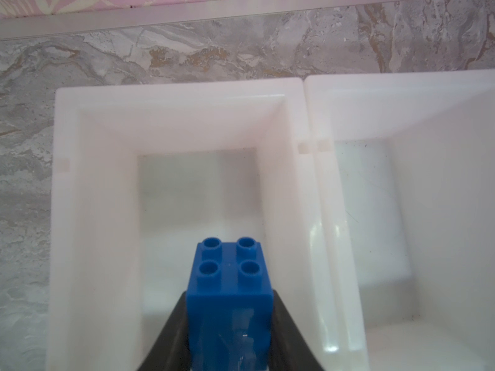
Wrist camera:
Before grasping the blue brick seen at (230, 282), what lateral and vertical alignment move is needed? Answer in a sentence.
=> The lateral and vertical move bringing the gripper in line with the blue brick seen at (230, 282) is 0.0 inches to the right and 0.8 inches up.
